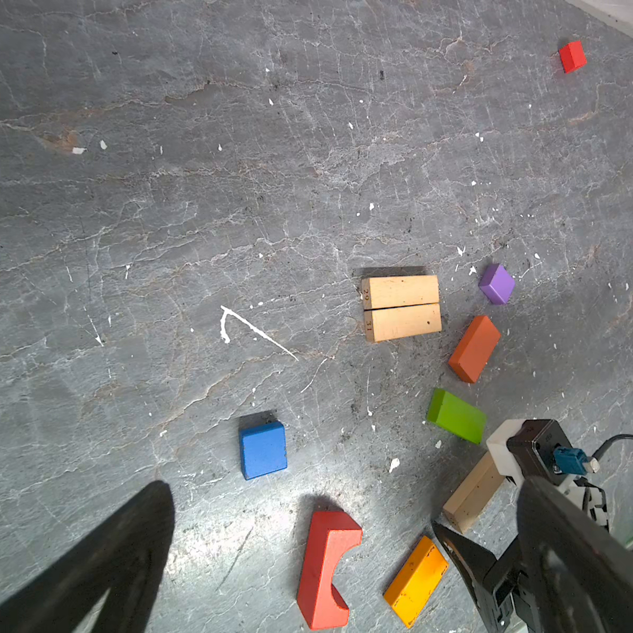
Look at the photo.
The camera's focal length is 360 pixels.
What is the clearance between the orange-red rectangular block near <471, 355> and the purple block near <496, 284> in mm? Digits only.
24
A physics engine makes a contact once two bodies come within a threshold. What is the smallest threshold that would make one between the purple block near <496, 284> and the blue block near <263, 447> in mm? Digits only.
241
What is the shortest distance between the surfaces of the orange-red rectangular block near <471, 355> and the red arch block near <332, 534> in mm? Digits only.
156
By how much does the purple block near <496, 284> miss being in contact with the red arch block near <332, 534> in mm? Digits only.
239
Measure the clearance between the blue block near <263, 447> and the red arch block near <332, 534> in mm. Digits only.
46
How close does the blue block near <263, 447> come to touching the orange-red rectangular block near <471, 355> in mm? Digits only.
174
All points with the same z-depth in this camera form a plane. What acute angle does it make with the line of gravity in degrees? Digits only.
67
